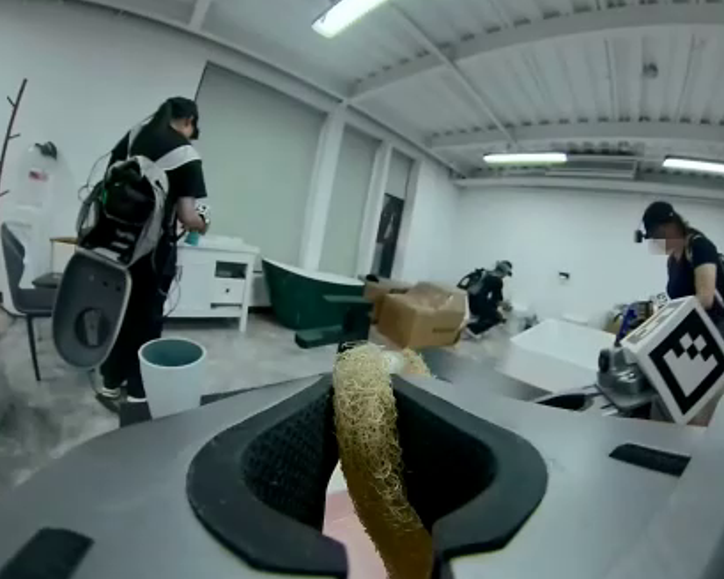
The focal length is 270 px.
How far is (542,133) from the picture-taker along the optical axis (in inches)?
104.19

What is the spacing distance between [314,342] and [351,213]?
338.5 centimetres

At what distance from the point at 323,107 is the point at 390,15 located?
151.5 cm

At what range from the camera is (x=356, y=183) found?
11.700ft

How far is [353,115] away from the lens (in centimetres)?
308.3

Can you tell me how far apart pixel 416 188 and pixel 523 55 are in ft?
8.90

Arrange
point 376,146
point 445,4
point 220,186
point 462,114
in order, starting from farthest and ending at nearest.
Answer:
point 376,146 > point 462,114 > point 220,186 > point 445,4

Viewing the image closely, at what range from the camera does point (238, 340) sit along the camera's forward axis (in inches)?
85.67

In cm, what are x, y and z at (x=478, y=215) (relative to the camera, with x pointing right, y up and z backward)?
(225.8, 138.1, -478.2)

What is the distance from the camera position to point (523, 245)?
425.8 cm

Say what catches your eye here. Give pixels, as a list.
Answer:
- straw-coloured loofah (374, 493)

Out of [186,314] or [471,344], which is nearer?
[186,314]

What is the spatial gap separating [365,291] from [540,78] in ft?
9.90

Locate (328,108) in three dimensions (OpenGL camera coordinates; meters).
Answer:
(-0.423, 2.250, -2.869)

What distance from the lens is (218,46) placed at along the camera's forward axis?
72.36 inches

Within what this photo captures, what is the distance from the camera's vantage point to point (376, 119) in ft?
10.89

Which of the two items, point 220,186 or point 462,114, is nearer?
point 220,186

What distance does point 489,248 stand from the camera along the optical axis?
4.70 metres
